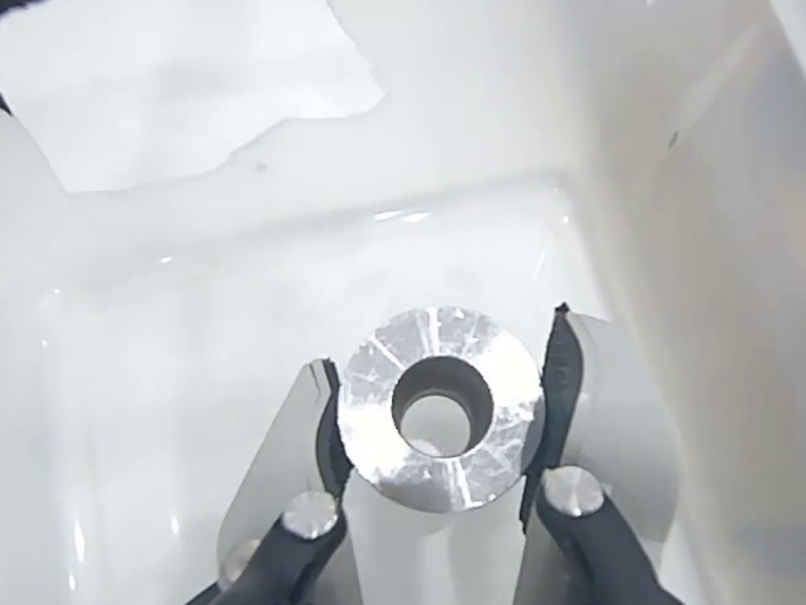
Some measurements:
Query: What depth would a depth sensor at the camera report for the metal bushing located at <451, 353>?
Result: about 11.3 cm
Query: Set the gripper width for the metal bushing located at <451, 353>: how wide is it?
Result: about 3.7 cm
